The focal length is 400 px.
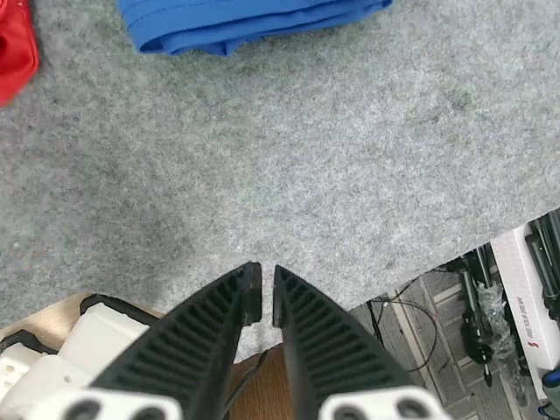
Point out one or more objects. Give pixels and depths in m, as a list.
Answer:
- blue shirt [244, 22]: 0.193 m

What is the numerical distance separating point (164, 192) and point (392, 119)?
0.479 feet

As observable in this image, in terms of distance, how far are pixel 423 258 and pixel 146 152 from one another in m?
0.195

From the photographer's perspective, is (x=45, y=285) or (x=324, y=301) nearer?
(x=324, y=301)

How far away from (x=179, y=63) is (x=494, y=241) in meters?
0.994

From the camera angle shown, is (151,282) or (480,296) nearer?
(151,282)

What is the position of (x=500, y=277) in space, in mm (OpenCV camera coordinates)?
(586, 185, 1039)

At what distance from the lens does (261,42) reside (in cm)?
22.4

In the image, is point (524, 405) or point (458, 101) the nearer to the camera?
point (458, 101)

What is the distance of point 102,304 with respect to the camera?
245 millimetres

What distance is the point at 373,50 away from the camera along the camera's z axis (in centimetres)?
23.5

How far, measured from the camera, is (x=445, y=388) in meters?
1.197

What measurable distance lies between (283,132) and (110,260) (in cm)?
13.0

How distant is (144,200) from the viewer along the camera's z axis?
0.236 m

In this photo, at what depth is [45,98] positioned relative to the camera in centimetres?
21.4

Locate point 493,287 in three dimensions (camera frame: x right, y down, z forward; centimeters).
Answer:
(56.7, 21.0, 103.8)

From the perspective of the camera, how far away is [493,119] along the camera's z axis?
258 millimetres

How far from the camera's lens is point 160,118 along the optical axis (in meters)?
0.226
